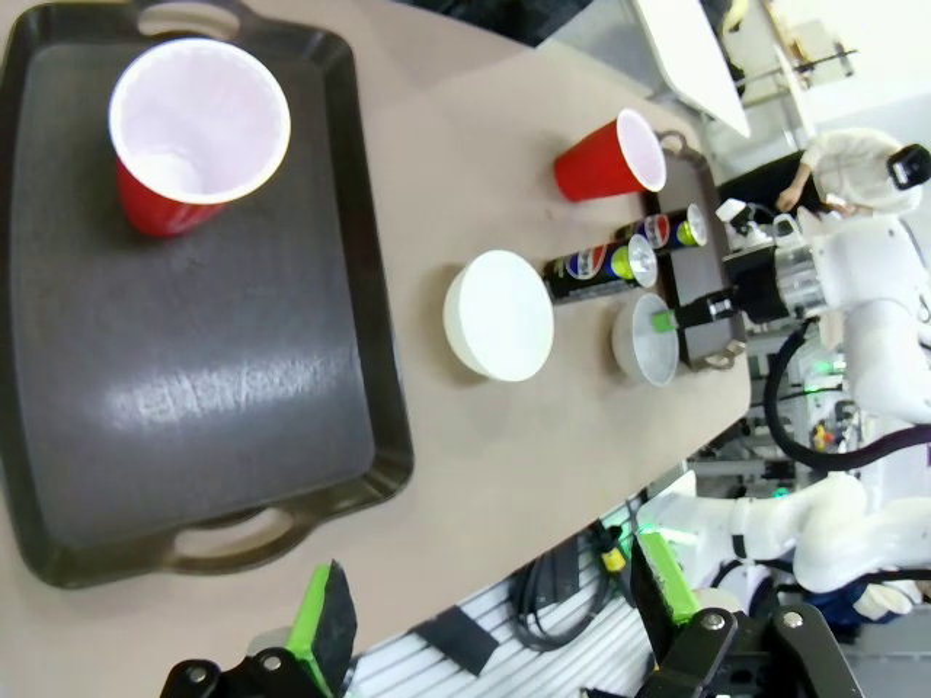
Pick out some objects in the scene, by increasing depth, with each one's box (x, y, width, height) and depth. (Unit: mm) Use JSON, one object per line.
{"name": "red plastic cup", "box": [109, 38, 182, 199], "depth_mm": 288}
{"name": "black serving tray", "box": [0, 0, 413, 586], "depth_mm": 315}
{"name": "white bowl", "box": [444, 250, 110, 132], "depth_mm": 443}
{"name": "black soda can", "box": [543, 236, 115, 68], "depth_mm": 489}
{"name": "red plastic cup", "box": [554, 109, 112, 93], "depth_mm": 509}
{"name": "black soda can", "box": [614, 204, 93, 50], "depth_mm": 583}
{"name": "white bowl", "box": [611, 292, 68, 95], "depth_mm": 623}
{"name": "black serving tray", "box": [644, 131, 102, 238], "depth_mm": 816}

